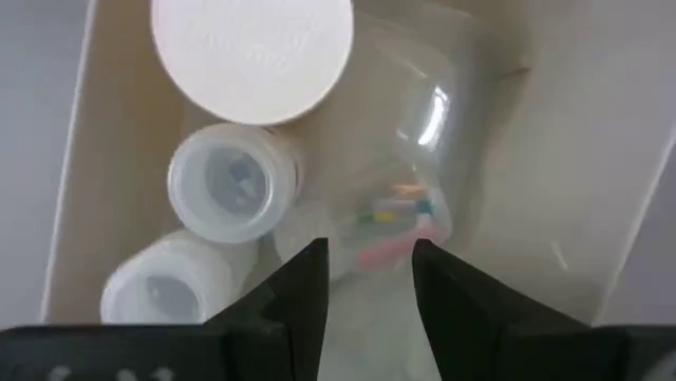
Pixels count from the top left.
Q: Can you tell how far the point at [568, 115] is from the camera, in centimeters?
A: It's roughly 15.5 centimeters from the lens.
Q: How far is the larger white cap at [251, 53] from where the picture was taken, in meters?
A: That's 0.085 meters.
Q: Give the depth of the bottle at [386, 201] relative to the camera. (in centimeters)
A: Roughly 15.9 centimeters.
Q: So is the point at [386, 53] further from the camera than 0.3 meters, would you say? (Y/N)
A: N
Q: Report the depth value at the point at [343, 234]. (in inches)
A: That's 6.3 inches.
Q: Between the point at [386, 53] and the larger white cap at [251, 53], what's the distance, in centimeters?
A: I get 8.1 centimeters.
